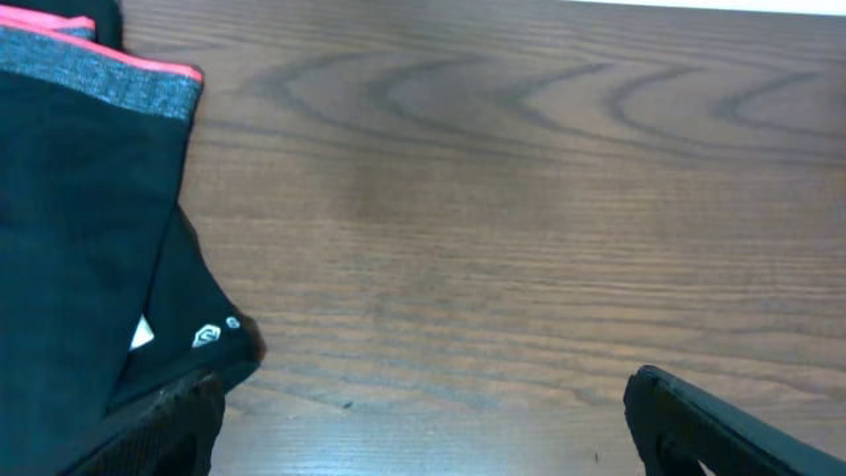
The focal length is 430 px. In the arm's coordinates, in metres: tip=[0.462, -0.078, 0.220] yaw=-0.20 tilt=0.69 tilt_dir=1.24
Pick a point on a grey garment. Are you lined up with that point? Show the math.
Grey garment: at (156, 93)
Going straight down, the gripper lands at: (391, 354)
Offset right in the picture ≈ -0.185 m
Offset up in the picture ≈ 0.192 m
Picture right, in the arm's axes = (cos(yaw), sin(yaw)) = (cos(-0.20), sin(-0.20)) = (0.980, -0.199)
Picture up, in the arm's axes = (-sin(yaw), cos(yaw)) = (0.199, 0.980)
Move = offset right · picture right + offset up · picture up = -0.185 · (0.980, -0.199) + 0.192 · (0.199, 0.980) = (-0.143, 0.225) m
Target = tip + move = (0.462, -0.078) + (-0.143, 0.225) = (0.319, 0.147) m
Distance to move = √((-0.143)² + 0.225²) = 0.267 m
Lined up (within 0.02 m)? 0.267 ≥ 0.02, so no
